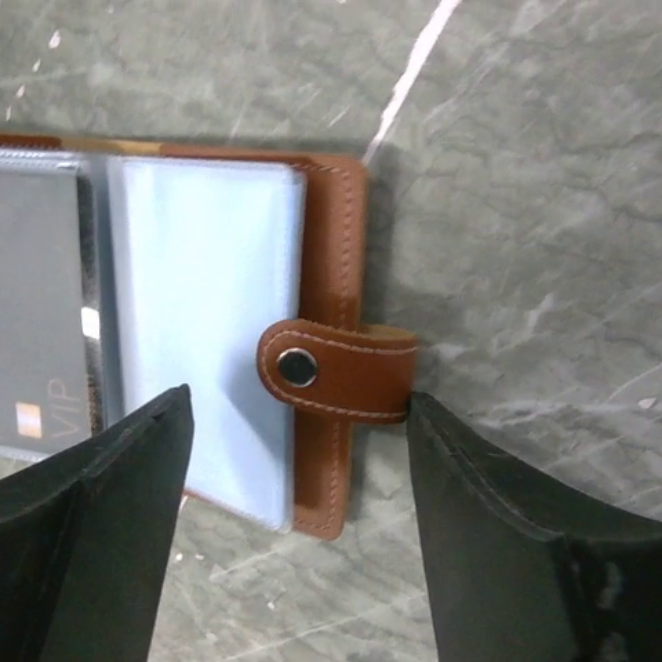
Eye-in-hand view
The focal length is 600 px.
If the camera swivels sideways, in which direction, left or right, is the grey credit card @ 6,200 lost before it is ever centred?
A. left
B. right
B
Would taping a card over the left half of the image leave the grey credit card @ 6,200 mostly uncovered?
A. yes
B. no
B
